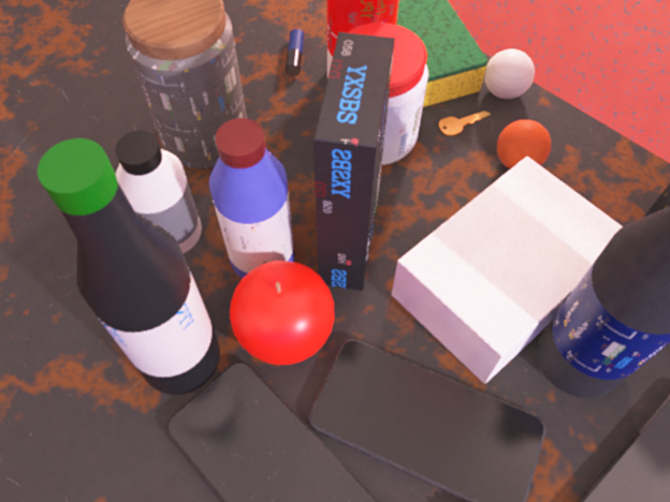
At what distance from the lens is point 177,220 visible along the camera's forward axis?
1.574 feet

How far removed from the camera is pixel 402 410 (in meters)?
0.45

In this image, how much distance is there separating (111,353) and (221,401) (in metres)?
0.10

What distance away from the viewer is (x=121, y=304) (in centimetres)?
33.3

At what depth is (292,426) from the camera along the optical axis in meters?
0.44

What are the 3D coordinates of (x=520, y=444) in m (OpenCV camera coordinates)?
(0.123, 0.129, 0.436)

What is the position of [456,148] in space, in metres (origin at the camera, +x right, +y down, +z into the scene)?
(0.107, -0.090, 0.572)

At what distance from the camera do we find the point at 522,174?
48.9 centimetres

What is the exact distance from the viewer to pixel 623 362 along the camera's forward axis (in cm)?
39.8

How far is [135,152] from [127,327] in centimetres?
13.7

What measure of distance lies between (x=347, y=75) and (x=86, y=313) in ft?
0.91

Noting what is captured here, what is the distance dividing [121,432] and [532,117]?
43.6 centimetres

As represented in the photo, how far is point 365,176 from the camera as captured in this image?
1.225ft

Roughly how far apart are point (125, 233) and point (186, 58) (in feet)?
0.63

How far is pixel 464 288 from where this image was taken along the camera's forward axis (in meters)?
0.44

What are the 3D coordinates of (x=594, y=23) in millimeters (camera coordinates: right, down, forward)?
(372, -328, 945)

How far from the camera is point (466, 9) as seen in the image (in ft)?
3.60
